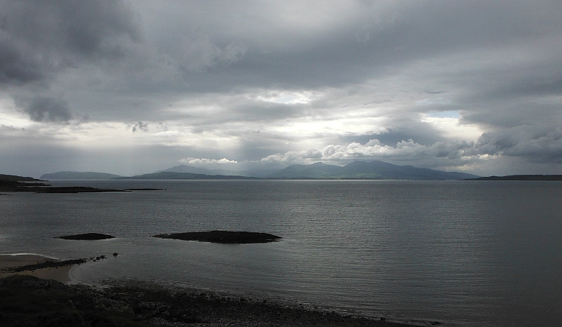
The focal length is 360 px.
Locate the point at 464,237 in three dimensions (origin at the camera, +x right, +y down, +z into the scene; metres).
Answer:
(28.15, 11.36, 55.25)

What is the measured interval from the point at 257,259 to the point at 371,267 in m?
12.4

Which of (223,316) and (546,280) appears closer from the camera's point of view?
(223,316)

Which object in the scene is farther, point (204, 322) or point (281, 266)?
point (281, 266)

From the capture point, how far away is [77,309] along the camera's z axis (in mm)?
20672

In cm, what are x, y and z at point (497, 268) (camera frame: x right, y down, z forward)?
(2208, 1073, 3684)

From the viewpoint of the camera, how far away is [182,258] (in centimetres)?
4022

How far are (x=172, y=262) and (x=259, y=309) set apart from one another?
17.3 metres

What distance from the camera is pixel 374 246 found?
4806 centimetres

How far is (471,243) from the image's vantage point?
49938mm

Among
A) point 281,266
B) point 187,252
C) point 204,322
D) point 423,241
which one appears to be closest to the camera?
point 204,322

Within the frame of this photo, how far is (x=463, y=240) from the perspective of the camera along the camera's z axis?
52750 mm

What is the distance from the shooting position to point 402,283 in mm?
31188

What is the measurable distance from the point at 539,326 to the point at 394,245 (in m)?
26.1

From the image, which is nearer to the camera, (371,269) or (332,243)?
(371,269)

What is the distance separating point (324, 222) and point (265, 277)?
136 ft

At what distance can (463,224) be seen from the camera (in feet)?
229

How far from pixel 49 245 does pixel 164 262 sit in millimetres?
20148

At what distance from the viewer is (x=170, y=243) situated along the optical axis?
4959cm

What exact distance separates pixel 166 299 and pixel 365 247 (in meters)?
29.4

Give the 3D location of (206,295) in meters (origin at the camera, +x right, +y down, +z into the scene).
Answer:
(-5.65, 9.94, 27.20)

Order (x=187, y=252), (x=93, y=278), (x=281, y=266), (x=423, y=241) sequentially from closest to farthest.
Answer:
(x=93, y=278) < (x=281, y=266) < (x=187, y=252) < (x=423, y=241)

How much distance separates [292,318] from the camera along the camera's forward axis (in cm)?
2262
